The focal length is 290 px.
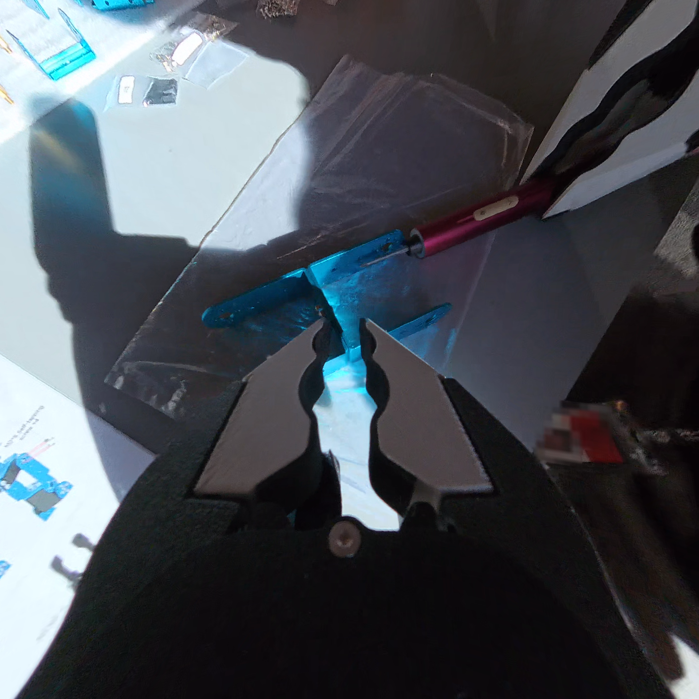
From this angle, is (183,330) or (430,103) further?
(430,103)

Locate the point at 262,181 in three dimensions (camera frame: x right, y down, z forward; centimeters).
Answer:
(-6.4, -12.4, 21.6)

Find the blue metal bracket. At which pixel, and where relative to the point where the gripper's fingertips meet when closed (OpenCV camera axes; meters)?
[352,287], offset (0.002, -0.025, 0.034)

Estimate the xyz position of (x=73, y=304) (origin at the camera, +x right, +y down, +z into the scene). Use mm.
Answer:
(-176, -29, 187)

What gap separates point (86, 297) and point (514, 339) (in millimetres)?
270

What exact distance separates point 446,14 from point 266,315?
0.337 meters

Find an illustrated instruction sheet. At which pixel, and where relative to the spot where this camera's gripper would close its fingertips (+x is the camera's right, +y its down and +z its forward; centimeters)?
(34, 491), offset (-16.3, 8.8, -0.1)

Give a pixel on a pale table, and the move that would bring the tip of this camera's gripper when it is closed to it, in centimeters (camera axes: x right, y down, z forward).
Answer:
(170, 163), offset (-13.6, -12.8, 7.1)

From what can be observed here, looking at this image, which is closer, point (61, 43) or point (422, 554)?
point (422, 554)

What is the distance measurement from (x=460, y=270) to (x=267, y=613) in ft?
0.631

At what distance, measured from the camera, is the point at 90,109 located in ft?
0.796

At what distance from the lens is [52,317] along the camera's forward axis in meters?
0.184

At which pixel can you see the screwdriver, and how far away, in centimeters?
[480,223], 18.1 centimeters

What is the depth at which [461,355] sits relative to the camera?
17.3 cm

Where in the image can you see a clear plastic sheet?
[397,151]

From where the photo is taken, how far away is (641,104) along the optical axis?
229mm

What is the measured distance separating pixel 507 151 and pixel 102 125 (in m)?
0.320

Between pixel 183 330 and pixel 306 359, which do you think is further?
pixel 183 330

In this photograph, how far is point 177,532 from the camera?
2.20 inches

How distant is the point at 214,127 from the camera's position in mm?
235

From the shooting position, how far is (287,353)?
10.7 centimetres

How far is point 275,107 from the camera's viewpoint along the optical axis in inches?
9.45
